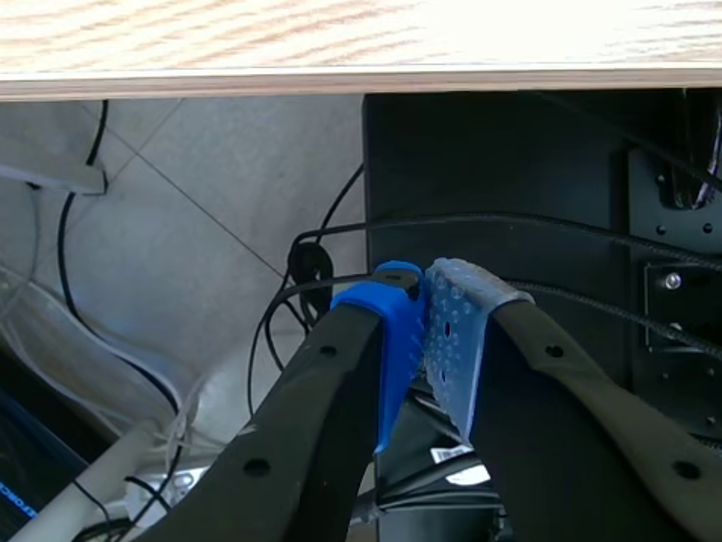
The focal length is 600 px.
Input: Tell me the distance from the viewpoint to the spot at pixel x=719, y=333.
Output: Looking through the camera, the spot at pixel x=719, y=333 is about 353 mm away.
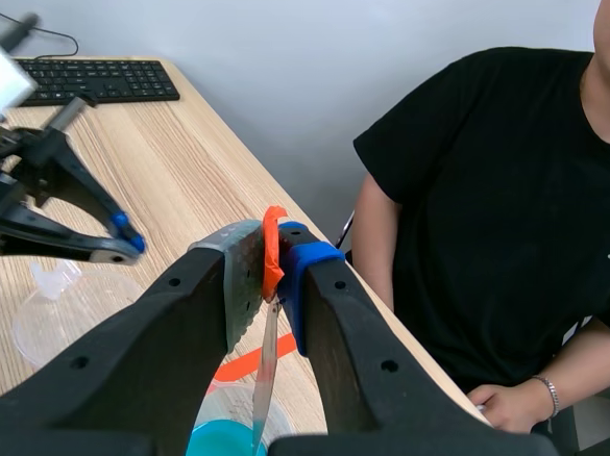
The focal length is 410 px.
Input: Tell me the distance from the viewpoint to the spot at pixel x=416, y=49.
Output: Looking through the camera, the spot at pixel x=416, y=49 is about 783 mm away.
